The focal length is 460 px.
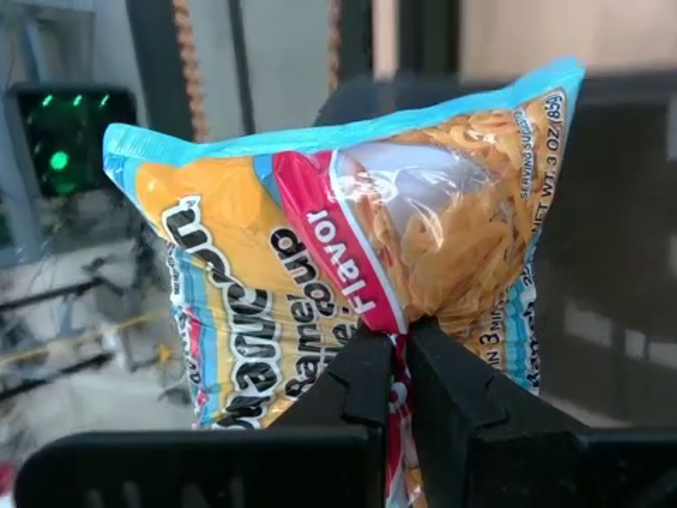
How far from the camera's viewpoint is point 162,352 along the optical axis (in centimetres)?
207.8

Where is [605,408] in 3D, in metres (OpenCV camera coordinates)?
(0.109, 0.063, 0.181)

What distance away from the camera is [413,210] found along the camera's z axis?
10.4 centimetres

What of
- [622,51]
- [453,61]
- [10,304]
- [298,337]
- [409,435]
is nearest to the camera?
[409,435]

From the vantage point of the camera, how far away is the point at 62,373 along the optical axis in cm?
224.3

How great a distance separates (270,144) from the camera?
12.2cm

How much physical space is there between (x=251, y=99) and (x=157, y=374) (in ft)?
4.370

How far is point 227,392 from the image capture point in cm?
13.2

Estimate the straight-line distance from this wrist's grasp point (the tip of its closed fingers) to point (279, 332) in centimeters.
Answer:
3.3

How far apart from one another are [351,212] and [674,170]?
0.118 m

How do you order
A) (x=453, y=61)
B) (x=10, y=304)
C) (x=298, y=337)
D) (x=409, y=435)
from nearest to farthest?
(x=409, y=435) < (x=298, y=337) < (x=453, y=61) < (x=10, y=304)

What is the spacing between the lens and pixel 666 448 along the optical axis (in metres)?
0.034

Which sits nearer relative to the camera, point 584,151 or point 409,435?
point 409,435

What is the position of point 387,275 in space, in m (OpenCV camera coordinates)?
(0.011, 0.005, 0.102)

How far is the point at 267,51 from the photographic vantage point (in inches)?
59.63

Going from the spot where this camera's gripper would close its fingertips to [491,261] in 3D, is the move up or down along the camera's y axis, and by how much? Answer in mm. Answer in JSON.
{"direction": "up", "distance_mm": 18}

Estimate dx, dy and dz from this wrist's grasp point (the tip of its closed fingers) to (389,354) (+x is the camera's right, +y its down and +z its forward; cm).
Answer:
(-0.4, -0.2, -2.5)

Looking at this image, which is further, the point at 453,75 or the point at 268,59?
the point at 268,59

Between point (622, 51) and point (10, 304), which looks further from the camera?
point (10, 304)

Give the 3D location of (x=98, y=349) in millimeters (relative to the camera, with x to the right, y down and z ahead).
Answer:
(-1257, 499, 2412)

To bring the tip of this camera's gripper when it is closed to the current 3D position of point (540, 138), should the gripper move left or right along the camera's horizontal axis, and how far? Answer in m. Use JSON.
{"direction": "right", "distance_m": 0.035}

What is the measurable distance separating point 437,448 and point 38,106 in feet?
6.541

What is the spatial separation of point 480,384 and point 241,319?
7.4 cm

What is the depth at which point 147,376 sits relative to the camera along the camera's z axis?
7.323 feet

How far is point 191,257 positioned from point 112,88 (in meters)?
1.965

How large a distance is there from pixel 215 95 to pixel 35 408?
2509 mm

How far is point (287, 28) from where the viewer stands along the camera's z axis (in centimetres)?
142.9
